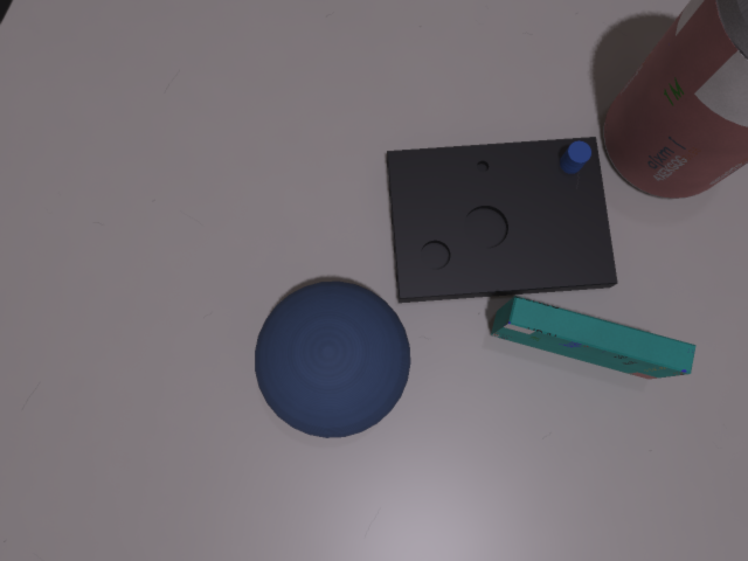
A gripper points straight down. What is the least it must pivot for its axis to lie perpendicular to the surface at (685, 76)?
approx. 90 deg
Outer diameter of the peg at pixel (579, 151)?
approx. 1 centimetre
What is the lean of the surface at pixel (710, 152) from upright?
approx. 0 deg
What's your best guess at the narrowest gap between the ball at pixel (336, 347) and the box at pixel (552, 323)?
approx. 4 centimetres
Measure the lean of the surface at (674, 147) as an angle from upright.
approx. 0 deg
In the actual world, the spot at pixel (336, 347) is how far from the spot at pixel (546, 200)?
approx. 14 centimetres
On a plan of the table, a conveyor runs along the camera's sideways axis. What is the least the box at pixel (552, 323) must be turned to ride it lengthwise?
approx. 16 deg
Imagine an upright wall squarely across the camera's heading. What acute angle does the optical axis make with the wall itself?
approx. 11 deg
